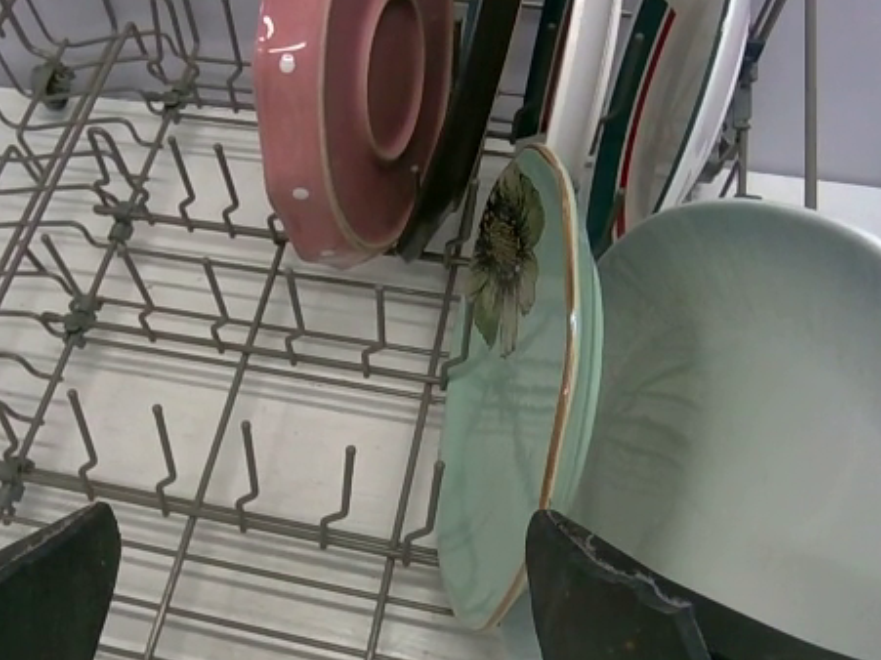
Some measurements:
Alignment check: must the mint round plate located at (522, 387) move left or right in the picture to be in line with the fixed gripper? Left
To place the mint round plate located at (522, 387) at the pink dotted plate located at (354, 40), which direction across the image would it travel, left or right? Left
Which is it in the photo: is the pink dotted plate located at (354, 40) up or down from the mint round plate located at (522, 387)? Up
